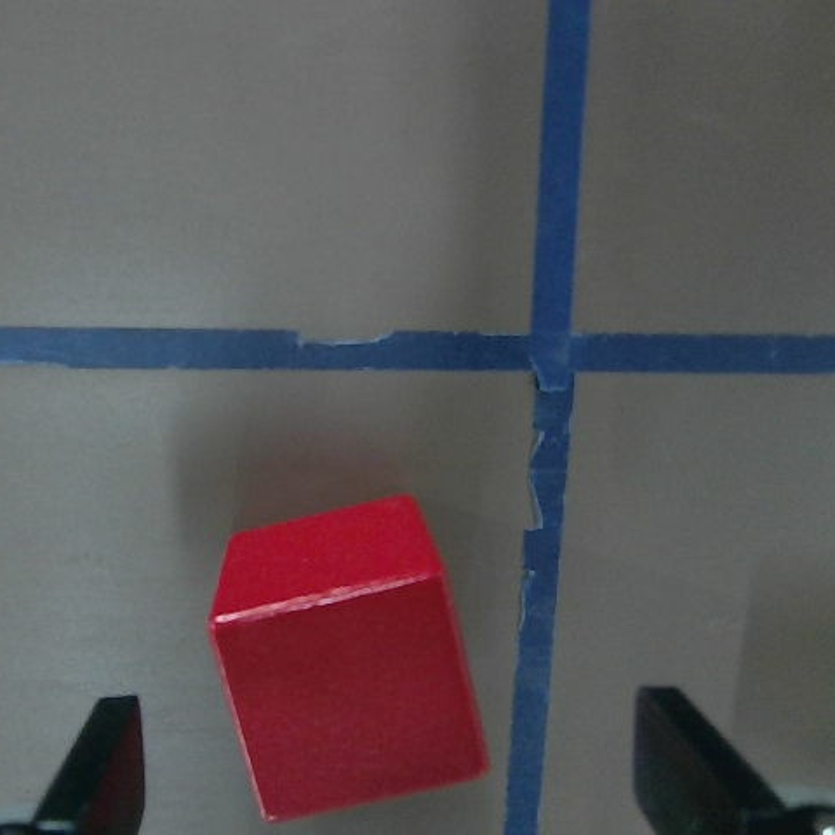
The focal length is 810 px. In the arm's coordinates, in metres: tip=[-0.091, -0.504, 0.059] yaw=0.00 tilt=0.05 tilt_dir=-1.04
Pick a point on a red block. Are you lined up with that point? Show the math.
Red block: at (336, 635)
Going straight down, the gripper lands at: (381, 706)
Error right in the image ≈ -0.009 m
Error up in the image ≈ 0.015 m
Image right, in the arm's axes = (cos(yaw), sin(yaw)) = (cos(0.00), sin(0.00)) = (1.000, 0.000)
Image up, in the arm's axes = (-sin(yaw), cos(yaw)) = (0.000, 1.000)
Move = error right · image right + error up · image up = -0.009 · (1.000, 0.000) + 0.015 · (0.000, 1.000) = (-0.009, 0.015) m
Goal = tip + move = (-0.091, -0.504) + (-0.009, 0.015) = (-0.100, -0.489) m
Length of the move = √((-0.009)² + 0.015²) = 0.017 m
Lined up (within 0.02 m)? 0.017 < 0.02, so yes
